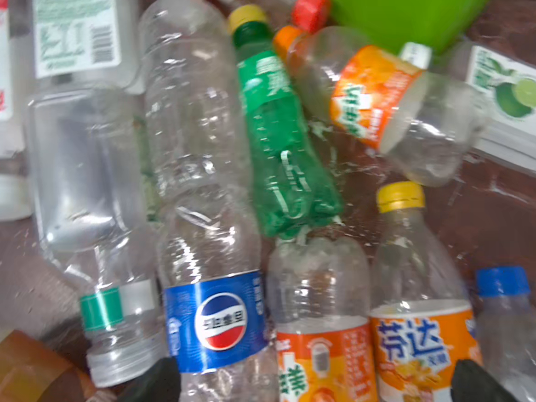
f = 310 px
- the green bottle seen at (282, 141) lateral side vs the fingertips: left
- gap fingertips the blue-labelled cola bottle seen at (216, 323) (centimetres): 8
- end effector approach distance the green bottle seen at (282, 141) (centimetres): 11
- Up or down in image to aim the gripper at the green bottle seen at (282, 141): up
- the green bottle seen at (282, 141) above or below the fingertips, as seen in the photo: above
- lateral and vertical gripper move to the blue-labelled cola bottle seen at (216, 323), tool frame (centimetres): 5 to the left and 4 down
